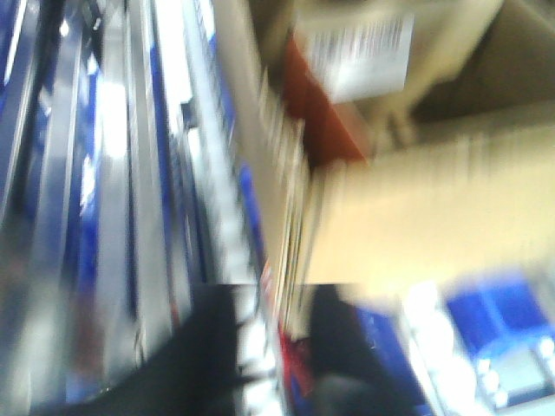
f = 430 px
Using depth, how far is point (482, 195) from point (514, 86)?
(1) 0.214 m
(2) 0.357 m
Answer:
1
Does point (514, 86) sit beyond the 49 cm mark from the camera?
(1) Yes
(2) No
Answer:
2
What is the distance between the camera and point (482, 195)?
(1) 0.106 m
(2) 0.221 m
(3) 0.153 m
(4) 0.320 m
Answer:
2
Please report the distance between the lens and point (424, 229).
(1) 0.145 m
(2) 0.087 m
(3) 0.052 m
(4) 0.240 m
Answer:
4
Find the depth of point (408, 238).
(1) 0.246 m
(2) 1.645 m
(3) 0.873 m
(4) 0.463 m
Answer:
1
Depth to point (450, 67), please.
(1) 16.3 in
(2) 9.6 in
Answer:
1
